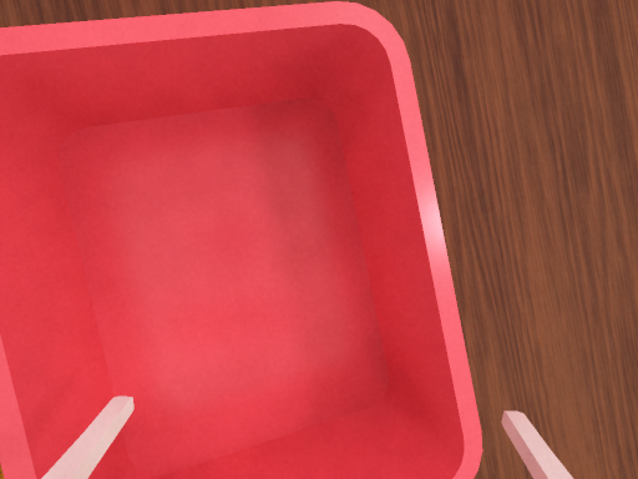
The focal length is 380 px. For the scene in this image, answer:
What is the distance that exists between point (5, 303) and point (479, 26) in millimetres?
266

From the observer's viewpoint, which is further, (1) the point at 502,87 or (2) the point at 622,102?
(2) the point at 622,102

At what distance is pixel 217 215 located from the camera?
19.2cm

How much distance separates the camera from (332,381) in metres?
0.205

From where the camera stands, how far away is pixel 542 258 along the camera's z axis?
0.780 feet

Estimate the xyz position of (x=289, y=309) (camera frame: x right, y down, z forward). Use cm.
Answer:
(-1.5, 3.7, 20.0)

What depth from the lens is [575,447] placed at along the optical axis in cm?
24.3

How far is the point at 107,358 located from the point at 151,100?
0.397ft

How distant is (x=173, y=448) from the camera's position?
18.7 cm

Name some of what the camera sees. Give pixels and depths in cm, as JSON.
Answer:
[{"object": "bin", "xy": [226, 251], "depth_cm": 19.2}]

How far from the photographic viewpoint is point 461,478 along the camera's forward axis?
0.142 meters

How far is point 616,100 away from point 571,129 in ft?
0.136

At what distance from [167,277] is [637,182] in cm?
30.1

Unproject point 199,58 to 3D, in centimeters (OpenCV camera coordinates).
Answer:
(-4.2, -6.5, 13.5)

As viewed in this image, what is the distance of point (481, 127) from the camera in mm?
228

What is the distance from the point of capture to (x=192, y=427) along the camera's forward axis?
0.189 meters

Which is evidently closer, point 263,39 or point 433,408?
point 263,39

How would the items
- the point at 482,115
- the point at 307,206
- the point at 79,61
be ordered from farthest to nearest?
the point at 482,115 → the point at 307,206 → the point at 79,61
